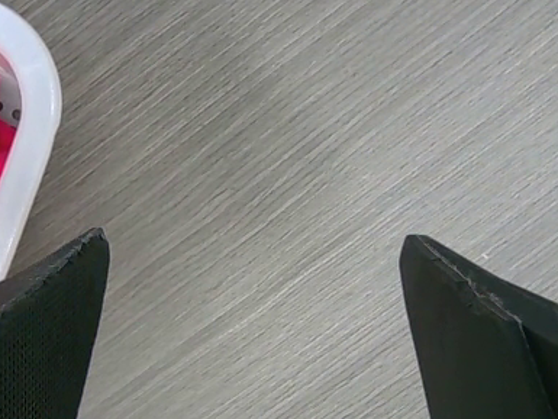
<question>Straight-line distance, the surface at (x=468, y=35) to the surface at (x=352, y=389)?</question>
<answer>7.9 inches</answer>
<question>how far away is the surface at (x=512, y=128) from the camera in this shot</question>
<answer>11.9 inches</answer>
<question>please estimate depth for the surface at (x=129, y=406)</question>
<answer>12.7 inches</answer>
